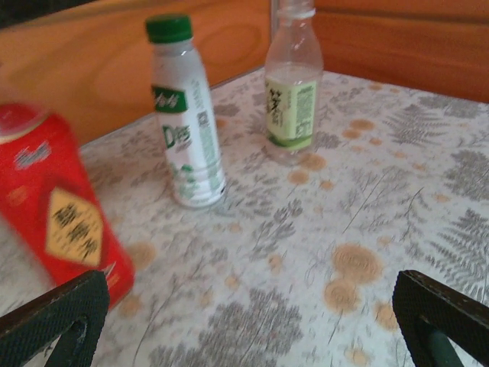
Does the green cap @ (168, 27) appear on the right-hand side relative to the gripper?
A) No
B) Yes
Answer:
A)
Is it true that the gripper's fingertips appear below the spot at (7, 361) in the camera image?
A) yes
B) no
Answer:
B)
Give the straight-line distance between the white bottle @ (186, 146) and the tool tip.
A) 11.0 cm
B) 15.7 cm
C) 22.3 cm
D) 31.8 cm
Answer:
C)
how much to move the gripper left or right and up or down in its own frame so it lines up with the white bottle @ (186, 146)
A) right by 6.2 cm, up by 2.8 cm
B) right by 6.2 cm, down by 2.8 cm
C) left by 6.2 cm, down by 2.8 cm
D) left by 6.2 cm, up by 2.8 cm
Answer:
C)
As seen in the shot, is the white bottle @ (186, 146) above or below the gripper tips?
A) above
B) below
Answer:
A)
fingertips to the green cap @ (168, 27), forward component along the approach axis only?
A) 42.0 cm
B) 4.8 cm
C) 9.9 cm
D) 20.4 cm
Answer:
D)
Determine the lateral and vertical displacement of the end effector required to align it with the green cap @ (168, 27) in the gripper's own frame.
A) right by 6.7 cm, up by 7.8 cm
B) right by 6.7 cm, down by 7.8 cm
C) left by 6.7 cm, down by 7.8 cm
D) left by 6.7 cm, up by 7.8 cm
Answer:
D)
